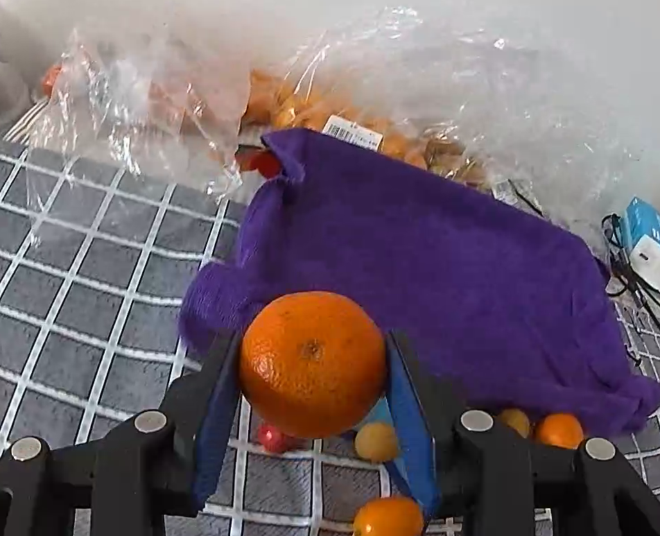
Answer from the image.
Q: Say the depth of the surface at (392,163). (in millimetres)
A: 376mm
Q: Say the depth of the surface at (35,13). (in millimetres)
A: 372mm
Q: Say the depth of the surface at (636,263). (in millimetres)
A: 485mm
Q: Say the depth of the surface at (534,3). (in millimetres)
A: 386mm
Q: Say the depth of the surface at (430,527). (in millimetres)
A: 210mm
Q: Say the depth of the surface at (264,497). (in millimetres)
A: 194mm
